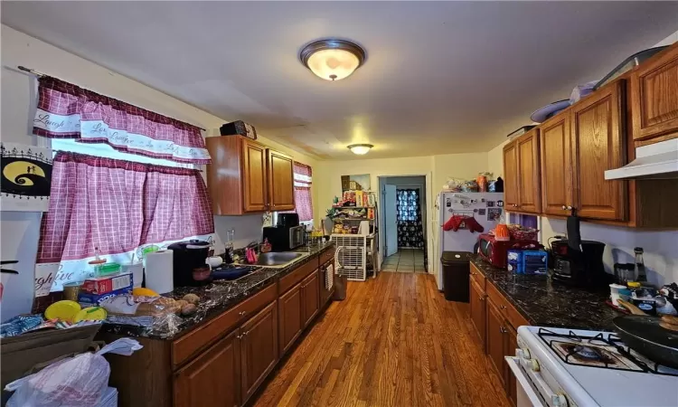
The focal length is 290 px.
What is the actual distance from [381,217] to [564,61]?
13.5 ft

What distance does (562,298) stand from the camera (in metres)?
1.71

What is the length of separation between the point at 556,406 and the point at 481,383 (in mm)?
1410

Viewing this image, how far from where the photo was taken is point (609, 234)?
2.04m

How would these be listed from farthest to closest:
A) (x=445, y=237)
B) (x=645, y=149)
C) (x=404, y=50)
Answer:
(x=445, y=237) → (x=404, y=50) → (x=645, y=149)

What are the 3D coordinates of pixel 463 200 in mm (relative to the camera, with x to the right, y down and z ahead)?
(1805, -46, 4207)

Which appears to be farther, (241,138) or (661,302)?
(241,138)

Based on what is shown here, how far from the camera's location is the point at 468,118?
2949mm

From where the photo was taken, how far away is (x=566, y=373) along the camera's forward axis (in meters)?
1.00

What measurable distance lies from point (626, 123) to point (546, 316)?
3.30 ft

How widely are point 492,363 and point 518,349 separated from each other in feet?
3.53

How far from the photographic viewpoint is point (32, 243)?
143 cm

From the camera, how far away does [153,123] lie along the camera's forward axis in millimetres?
2086

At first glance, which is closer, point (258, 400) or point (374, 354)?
point (258, 400)

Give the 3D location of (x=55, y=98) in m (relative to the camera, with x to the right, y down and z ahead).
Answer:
(-1.50, -0.56, 1.53)

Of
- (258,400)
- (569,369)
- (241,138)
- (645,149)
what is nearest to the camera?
(569,369)

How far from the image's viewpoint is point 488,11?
50.9 inches

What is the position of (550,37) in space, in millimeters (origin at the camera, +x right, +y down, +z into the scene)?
(1102, -866, 1513)

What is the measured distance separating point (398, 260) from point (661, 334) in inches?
221

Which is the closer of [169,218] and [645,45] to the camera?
[645,45]

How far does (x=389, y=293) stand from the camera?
14.3ft

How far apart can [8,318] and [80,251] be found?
0.38 meters

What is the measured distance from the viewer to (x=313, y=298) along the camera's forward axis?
3170mm
